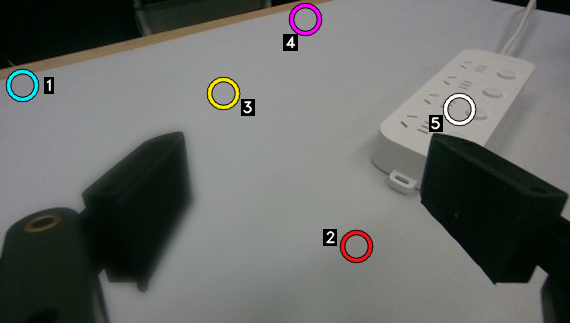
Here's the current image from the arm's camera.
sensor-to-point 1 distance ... 37 cm
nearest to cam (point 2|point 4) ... Point 2
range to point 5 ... 24 cm
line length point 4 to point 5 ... 36 cm
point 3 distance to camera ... 33 cm
